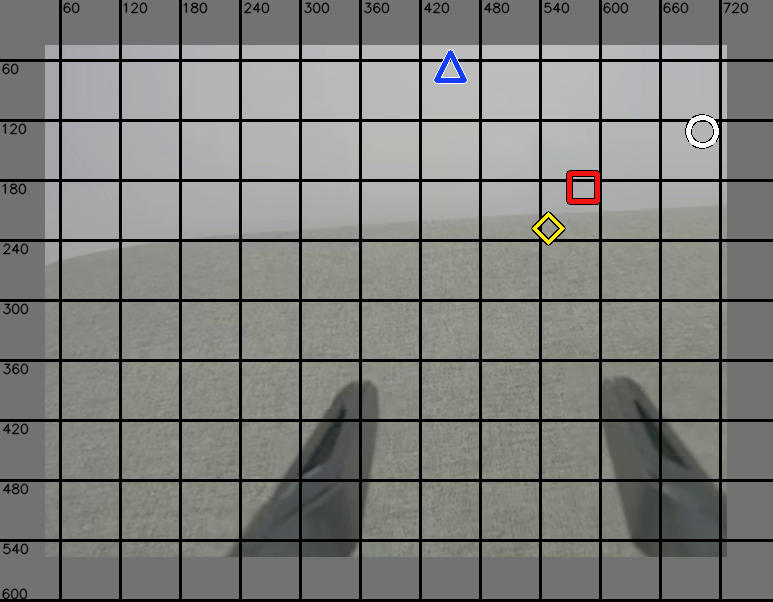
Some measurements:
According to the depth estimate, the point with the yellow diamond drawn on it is 14.8in from the camera.
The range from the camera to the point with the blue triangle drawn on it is 19.6in.
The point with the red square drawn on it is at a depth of 21.7in.
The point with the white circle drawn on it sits 20.2in from the camera.
